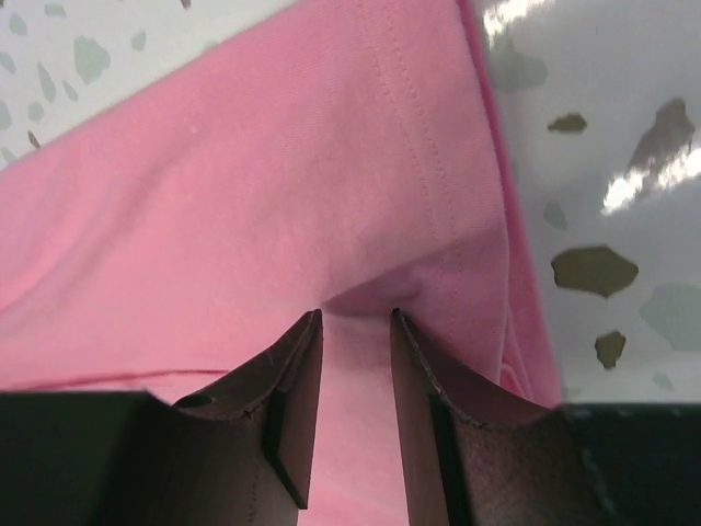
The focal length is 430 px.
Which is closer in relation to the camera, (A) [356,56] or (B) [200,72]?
(A) [356,56]

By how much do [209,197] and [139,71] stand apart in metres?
0.051

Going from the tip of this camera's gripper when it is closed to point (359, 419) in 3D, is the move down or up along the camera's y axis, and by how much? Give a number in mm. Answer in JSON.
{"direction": "down", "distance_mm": 41}

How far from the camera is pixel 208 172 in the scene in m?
0.155

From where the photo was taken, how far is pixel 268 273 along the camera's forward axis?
0.159 meters

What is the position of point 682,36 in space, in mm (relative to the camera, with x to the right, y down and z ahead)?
(70, -50, 92)

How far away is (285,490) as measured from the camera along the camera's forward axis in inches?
3.18

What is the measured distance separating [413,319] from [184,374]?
4.89 inches

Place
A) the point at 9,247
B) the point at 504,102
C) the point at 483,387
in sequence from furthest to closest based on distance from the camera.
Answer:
the point at 9,247 → the point at 504,102 → the point at 483,387

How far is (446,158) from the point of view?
4.75 inches

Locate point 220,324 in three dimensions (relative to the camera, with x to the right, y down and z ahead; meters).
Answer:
(-0.058, 0.023, 0.181)

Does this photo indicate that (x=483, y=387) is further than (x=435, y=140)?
No

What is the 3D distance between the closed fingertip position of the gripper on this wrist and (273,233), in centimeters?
4.2

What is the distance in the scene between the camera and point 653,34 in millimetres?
94

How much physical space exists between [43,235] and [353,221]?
168 mm

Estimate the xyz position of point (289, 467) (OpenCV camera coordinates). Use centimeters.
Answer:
(-1.3, 3.8, 8.3)

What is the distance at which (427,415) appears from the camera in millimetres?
72

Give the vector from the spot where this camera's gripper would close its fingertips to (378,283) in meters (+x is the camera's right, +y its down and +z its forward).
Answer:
(0.008, -0.013, -0.008)

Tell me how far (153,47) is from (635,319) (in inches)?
6.93

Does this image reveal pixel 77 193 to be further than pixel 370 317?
Yes

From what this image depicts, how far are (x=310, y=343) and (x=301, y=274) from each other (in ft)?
0.139

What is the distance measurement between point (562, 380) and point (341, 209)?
0.089 m

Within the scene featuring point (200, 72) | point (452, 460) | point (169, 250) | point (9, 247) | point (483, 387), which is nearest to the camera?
point (452, 460)

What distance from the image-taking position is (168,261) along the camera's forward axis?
17.9cm

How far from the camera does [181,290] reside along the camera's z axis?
0.599 feet

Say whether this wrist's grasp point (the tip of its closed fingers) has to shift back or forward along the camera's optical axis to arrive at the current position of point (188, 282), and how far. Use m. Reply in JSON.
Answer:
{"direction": "forward", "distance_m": 0.029}

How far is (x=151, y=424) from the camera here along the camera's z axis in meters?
0.036
